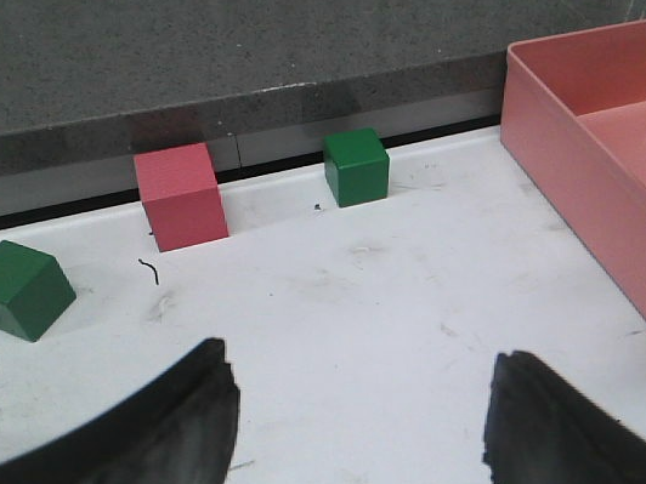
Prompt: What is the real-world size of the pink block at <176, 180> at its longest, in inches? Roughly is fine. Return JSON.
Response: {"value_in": 3}

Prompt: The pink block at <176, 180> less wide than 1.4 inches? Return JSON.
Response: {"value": false}

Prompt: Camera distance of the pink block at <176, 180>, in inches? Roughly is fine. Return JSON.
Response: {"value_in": 19}

